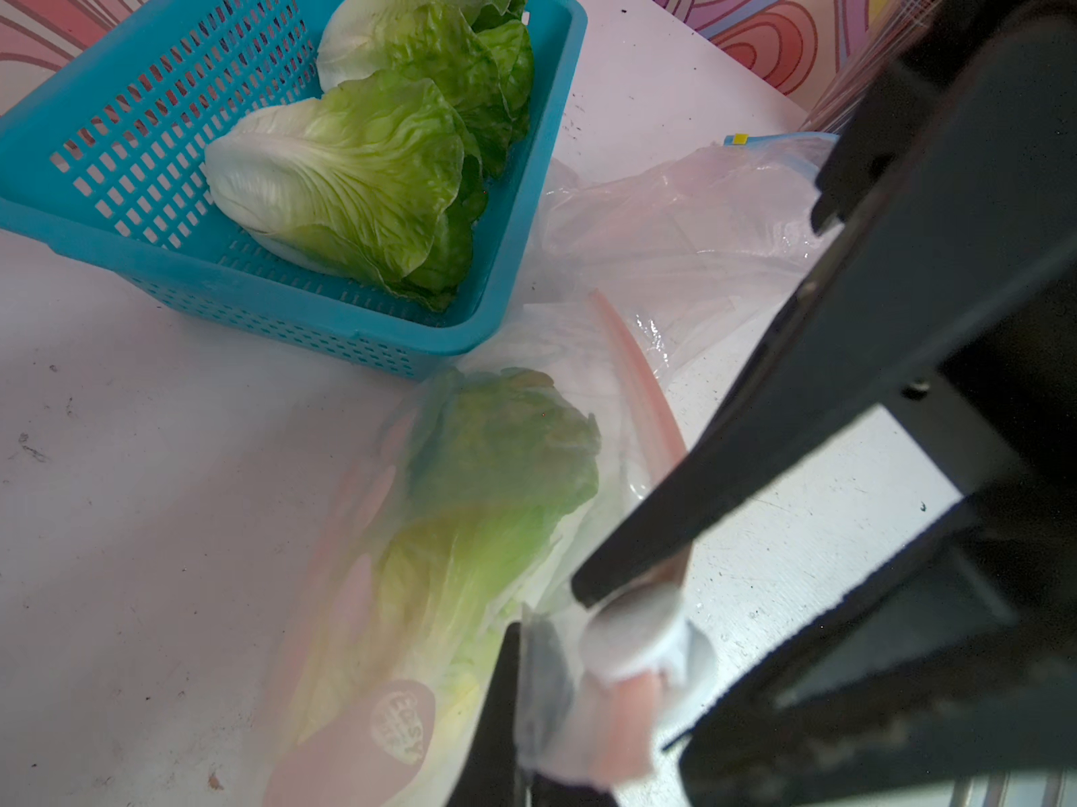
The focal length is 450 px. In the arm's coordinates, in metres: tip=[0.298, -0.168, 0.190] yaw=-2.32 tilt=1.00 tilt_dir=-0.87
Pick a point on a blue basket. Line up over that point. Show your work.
Blue basket: pixel (170, 270)
Spot straight below the gripper: (468, 666)
Offset right in the image ~ -0.152 m
Offset up in the image ~ 0.148 m
Image right, in the arm's axes = (cos(yaw), sin(yaw)) = (cos(-2.32), sin(-2.32)) = (-0.681, -0.732)
Image up, in the arm's axes = (-sin(yaw), cos(yaw)) = (0.732, -0.681)
Move = offset right * image right + offset up * image up = -0.152 * (-0.681, -0.732) + 0.148 * (0.732, -0.681) = (0.212, 0.010) m
New position = tip + move = (0.298, -0.168) + (0.212, 0.010) = (0.510, -0.158) m
Distance to move = sqrt(0.212**2 + 0.010**2) = 0.212 m
Lined up to begin with (within 0.02 m)? 0.212 >= 0.02, so no
